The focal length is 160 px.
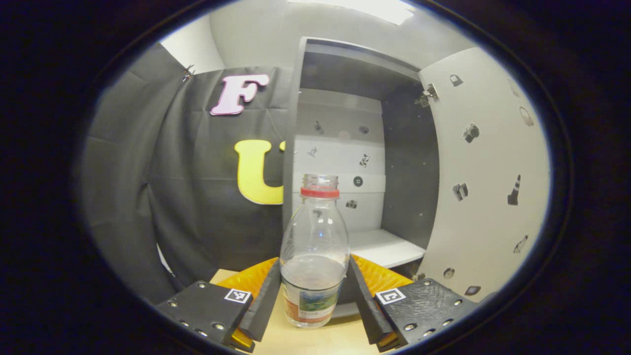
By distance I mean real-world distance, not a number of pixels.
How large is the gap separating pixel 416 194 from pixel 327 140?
37.5 centimetres

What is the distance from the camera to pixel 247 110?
2.244 ft

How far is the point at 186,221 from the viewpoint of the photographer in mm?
568

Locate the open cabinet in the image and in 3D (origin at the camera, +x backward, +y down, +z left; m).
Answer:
(345, 162), at (-0.573, -0.075, -0.117)

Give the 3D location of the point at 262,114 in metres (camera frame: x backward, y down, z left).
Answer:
(-0.706, -0.379, 0.258)

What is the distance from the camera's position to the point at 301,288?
10.4 centimetres

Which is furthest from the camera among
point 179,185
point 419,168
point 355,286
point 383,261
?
point 179,185

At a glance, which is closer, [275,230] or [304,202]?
[304,202]

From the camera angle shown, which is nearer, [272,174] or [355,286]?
[355,286]

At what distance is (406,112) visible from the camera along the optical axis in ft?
1.403

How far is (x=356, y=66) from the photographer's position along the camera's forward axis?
345 millimetres

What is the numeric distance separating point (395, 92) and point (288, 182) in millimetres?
572

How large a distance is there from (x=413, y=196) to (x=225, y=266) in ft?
3.046

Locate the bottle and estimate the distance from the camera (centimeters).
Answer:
(314, 256), 10.8 centimeters

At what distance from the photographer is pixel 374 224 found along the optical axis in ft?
1.959

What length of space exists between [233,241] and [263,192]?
0.321 m

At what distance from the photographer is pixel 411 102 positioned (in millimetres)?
391

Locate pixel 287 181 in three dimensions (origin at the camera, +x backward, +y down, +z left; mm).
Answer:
(-249, 1, 43)

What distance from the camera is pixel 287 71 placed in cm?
76.3
